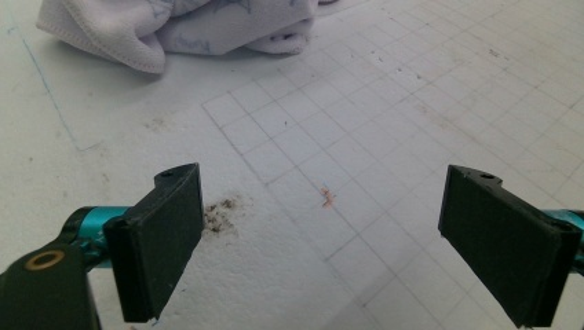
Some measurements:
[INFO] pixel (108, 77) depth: 0.194 m
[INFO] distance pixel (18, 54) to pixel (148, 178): 0.148 m
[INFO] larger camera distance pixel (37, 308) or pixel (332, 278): pixel (332, 278)
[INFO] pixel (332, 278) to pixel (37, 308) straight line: 0.104 m
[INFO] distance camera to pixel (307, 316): 0.121 m
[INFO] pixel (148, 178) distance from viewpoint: 0.154 m
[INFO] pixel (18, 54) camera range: 0.203 m
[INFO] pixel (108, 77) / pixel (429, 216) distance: 0.211 m
